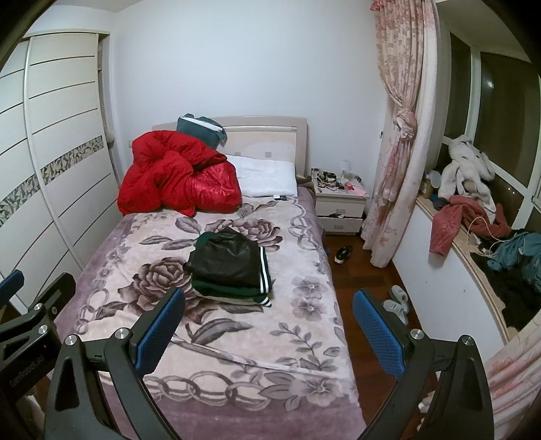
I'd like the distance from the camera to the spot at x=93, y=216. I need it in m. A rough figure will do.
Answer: about 1.4 m
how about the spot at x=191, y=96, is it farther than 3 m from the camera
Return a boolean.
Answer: false
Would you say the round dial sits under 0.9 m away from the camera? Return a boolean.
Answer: No round dial in view, so I can't say.
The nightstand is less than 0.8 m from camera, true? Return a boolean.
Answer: false
